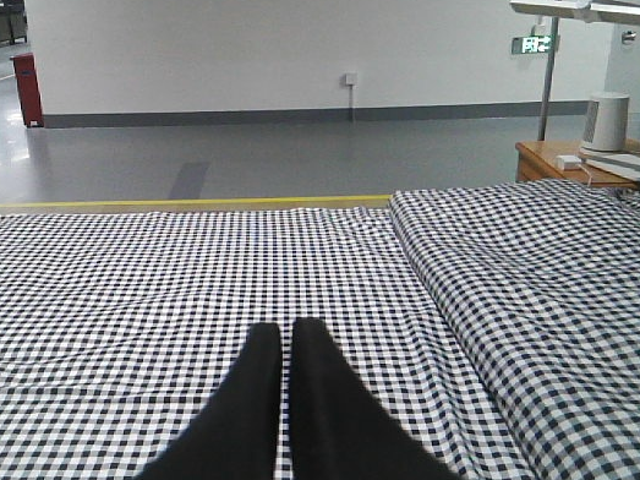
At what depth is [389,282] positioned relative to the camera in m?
1.171

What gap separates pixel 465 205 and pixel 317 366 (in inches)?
52.55

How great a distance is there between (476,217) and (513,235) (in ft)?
0.364

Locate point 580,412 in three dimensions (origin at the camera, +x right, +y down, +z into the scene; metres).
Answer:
(0.292, 0.193, 0.719)

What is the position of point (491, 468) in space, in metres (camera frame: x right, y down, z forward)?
(0.199, 0.266, 0.742)

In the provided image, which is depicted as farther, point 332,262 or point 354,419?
point 332,262

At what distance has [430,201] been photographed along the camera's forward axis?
1.422 metres

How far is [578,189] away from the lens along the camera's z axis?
4.669ft

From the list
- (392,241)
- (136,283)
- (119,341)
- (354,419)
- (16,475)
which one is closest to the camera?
(354,419)

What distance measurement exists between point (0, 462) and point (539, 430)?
2.082 feet

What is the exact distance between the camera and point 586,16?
1576 millimetres

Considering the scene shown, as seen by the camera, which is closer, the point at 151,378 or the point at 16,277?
the point at 151,378

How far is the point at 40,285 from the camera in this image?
3.793ft

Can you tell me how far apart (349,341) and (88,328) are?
1.427 ft

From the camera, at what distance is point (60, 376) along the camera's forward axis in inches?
34.97

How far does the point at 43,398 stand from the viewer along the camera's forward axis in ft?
2.757

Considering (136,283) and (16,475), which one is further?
(136,283)

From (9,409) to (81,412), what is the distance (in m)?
0.100

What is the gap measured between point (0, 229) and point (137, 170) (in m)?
2.291

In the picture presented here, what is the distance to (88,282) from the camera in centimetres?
116.9

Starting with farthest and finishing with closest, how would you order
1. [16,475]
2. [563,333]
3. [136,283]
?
[136,283] > [563,333] > [16,475]

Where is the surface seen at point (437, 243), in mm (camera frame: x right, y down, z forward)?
(231, 6, 1215)

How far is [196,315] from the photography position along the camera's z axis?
3.456 ft
